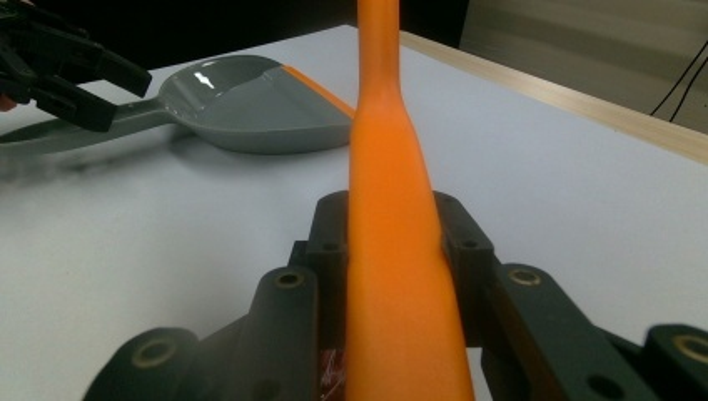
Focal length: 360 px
Is pixel (638, 266) in front of pixel (583, 96), as seen from the camera? yes
Of pixel (586, 24) and pixel (516, 99), which lies nearer to the camera? Answer in a sentence. Pixel (516, 99) is closer to the camera.
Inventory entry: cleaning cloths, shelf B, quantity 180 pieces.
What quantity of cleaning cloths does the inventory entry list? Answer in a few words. 180 pieces
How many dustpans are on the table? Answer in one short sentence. There is one dustpan on the table.
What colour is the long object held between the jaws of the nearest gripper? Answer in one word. Orange
Would you say pixel (580, 111) or pixel (525, 34) is farther from the camera? Answer in a sentence. It would be pixel (525, 34).
I need to know which of the spot at (393, 251) and the dustpan at (242, 104) is farther from the camera. Tell me briefly. Looks like the dustpan.
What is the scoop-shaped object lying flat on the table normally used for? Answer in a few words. Collecting swept-up dirt
